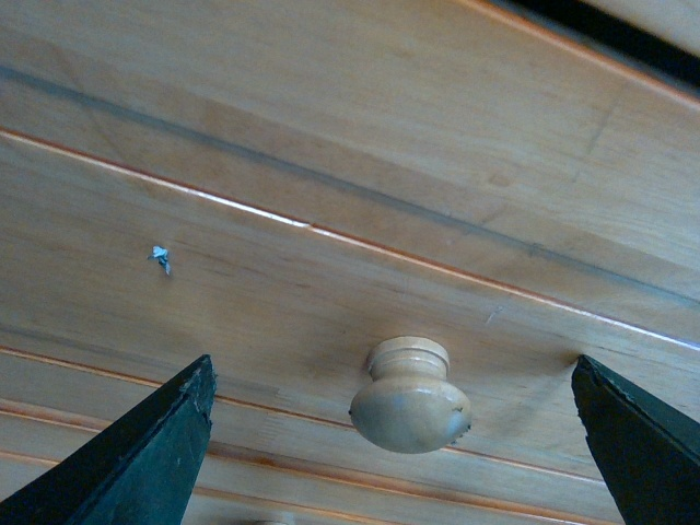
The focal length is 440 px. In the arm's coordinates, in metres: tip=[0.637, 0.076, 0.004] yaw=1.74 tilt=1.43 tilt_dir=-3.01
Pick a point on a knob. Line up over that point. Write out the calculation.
Knob: at (410, 399)
Going straight down, the gripper lands at: (385, 365)
Error right in the image ~ 0.002 m
Error up in the image ~ -0.013 m
Image right, in the arm's axes = (cos(yaw), sin(yaw)) = (cos(1.74), sin(1.74)) = (-0.168, 0.986)
Image up, in the arm's axes = (-sin(yaw), cos(yaw)) = (-0.986, -0.168)
Move = error right * image right + error up * image up = 0.002 * (-0.168, 0.986) + (-0.013) * (-0.986, -0.168) = (0.012, 0.004) m
New position = tip + move = (0.637, 0.076) + (0.012, 0.004) = (0.649, 0.080) m
Length of the move = sqrt(0.012**2 + 0.004**2) = 0.013 m
Lined up to begin with (within 0.02 m)? 0.013 < 0.02, so yes
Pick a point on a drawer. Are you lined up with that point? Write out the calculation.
Drawer: at (329, 186)
Going straight down, the gripper lands at: (385, 365)
Error right in the image ~ -0.024 m
Error up in the image ~ -0.001 m
Image right, in the arm's axes = (cos(yaw), sin(yaw)) = (cos(1.74), sin(1.74)) = (-0.168, 0.986)
Image up, in the arm's axes = (-sin(yaw), cos(yaw)) = (-0.986, -0.168)
Move = error right * image right + error up * image up = -0.024 * (-0.168, 0.986) + (-0.001) * (-0.986, -0.168) = (0.005, -0.023) m
New position = tip + move = (0.637, 0.076) + (0.005, -0.023) = (0.642, 0.053) m
Length of the move = sqrt(0.005**2 + (-0.023)**2) = 0.024 m
Lined up (within 0.02 m)? 0.024 >= 0.02, so no
